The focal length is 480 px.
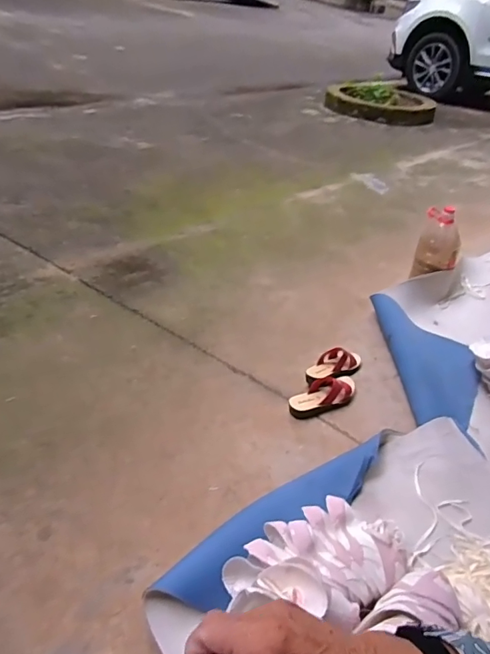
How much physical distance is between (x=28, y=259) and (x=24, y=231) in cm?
33.0

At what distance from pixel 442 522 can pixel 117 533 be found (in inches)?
28.00

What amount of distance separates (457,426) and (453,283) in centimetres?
88.6

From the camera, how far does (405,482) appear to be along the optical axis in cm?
107.3

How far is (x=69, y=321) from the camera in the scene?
67.29 inches

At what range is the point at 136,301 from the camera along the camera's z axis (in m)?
1.865

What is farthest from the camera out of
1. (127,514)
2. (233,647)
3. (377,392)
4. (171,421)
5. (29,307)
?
(29,307)

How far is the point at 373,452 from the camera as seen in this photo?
1.071 meters

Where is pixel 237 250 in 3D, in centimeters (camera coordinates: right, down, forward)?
(-2.3, -33.0, 224.7)

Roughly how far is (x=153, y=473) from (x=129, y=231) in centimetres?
158.1

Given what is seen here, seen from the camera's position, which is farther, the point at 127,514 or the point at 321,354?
the point at 321,354

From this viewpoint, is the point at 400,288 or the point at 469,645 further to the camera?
the point at 400,288

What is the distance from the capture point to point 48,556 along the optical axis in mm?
962

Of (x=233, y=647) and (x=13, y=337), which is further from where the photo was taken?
(x=13, y=337)

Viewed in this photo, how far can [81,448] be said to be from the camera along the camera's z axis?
1.212 m

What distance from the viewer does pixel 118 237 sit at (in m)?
2.389

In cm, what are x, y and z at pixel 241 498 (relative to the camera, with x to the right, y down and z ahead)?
(-0.7, 41.1, 110.9)

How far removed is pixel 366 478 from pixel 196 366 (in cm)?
64.5

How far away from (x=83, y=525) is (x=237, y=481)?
34.7 cm

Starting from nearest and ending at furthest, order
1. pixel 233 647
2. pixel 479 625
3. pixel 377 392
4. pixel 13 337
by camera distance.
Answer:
pixel 233 647
pixel 479 625
pixel 377 392
pixel 13 337

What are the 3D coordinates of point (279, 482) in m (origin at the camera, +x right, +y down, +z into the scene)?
(0.085, 0.384, 1.140)

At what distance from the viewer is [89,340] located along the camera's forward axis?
5.242 ft

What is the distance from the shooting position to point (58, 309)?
1.788 metres
